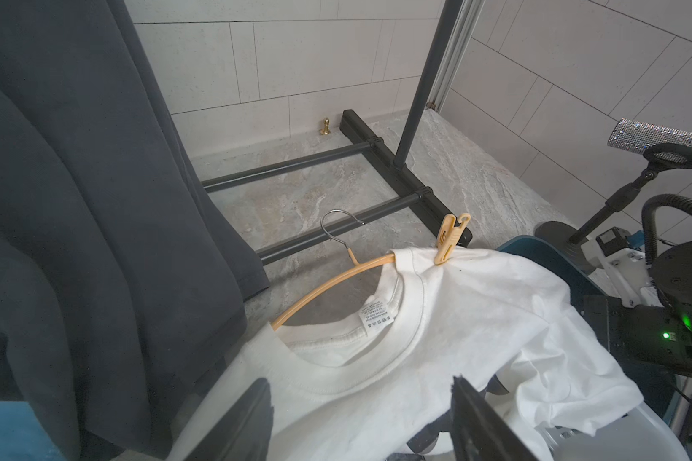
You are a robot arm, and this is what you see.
Operator: What is the forward (approach-axis) distance from the jaw tips to the pale yellow clothespin at (451, 232) in centimeters?
Robot: 21.3 cm
Operator: fingers to the white t-shirt at (361, 382) how far
(Unit: centimeters)
Robot: 15.0 cm
Operator: do i go right to grab the pale yellow clothespin at (451, 232)? Yes or no?
Robot: Yes
Operator: How far is the metal hook at (344, 211) in front of your fingers, counting only the gripper's forward direction in centimeters?
Robot: 37.7 cm
Operator: How far apart sideways are the gripper tips and the metal hook at (344, 211), and in what direction in centimeters?
Robot: Left 3.2 cm
